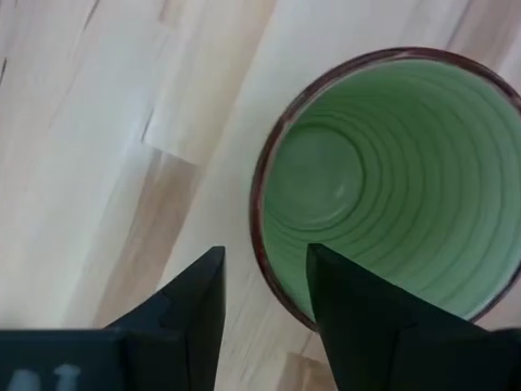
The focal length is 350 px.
1. In gripper-forward terms, how far away is the green mug at <401, 175> from the tips?
roughly 63 millimeters
2. Lateral offset direction of the green mug at <401, 175> relative to the TCP: left or right?
right
3. In the wrist camera's image, what's the vertical gap between the green mug at <401, 175> and the gripper's pointing direction?
up by 9 millimeters
